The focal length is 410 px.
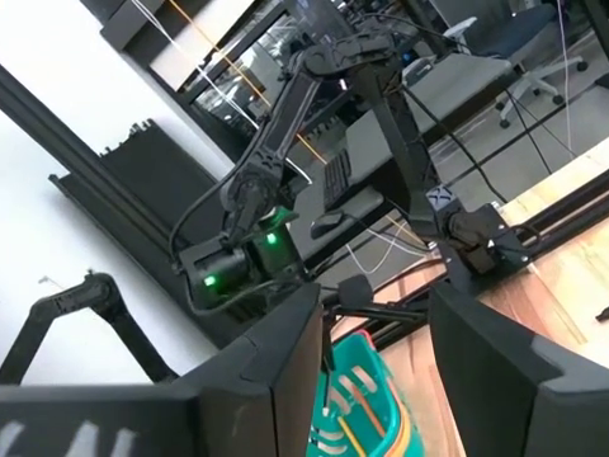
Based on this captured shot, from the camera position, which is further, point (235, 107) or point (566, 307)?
point (235, 107)

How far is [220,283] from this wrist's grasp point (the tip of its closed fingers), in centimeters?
37.9

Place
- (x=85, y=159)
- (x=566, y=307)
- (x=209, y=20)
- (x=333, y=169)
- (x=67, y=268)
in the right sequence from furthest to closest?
(x=209, y=20)
(x=67, y=268)
(x=333, y=169)
(x=85, y=159)
(x=566, y=307)

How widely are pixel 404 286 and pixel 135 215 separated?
1.618 ft

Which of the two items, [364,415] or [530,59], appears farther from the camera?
[530,59]

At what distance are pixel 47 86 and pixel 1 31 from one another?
0.479 meters

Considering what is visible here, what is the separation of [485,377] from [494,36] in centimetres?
349.8

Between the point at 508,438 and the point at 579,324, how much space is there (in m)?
0.506

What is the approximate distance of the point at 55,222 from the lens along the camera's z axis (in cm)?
307.4

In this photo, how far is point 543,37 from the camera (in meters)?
2.918

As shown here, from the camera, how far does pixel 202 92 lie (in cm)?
367.7

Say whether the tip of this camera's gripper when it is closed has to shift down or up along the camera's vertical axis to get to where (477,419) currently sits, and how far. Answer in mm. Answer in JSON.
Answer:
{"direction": "down", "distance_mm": 18}

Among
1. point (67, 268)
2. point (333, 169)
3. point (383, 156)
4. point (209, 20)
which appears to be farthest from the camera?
point (209, 20)

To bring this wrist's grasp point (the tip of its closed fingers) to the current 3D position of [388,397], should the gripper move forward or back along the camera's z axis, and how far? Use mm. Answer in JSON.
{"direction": "forward", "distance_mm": 354}

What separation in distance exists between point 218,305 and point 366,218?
0.687 meters

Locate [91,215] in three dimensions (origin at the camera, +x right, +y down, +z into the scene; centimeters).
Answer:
(-153.9, -9.7, 313.6)

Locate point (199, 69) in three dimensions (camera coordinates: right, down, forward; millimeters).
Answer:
(-878, -1356, 3585)

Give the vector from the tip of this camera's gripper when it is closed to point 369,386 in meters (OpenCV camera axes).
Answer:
(0.084, 0.229, 0.530)

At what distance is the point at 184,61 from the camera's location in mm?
3596

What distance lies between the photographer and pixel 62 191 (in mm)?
3119

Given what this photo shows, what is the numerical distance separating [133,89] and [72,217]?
1221mm

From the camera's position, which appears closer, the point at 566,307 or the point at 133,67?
the point at 566,307

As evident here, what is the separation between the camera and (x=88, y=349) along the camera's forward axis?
3.059 meters

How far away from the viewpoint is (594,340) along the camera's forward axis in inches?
17.25

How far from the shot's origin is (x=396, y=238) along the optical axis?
2791mm

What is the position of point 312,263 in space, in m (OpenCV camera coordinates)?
(0.027, 0.098, 1.158)

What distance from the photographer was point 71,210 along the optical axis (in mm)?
3149
